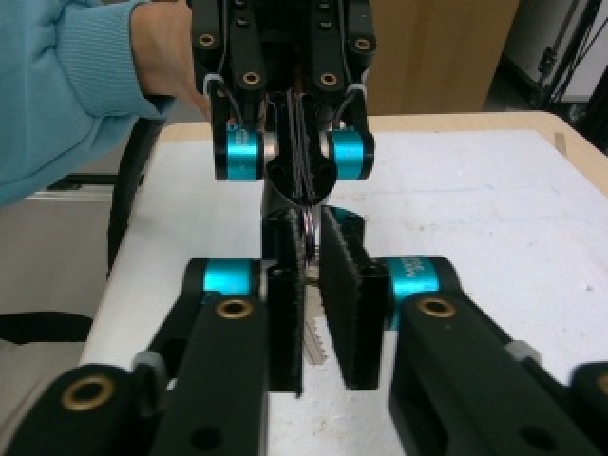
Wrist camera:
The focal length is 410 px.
i need the depth for point (215, 37)
Give it in inches.
5.3
distance point (38, 122) and point (361, 126)
Give it in inches.
8.6
Checking: how far is point (380, 398) from my camera right now? Give it in inches.
11.3
Can you tell me which is farther away, point (515, 132) or point (361, 126)?
point (515, 132)
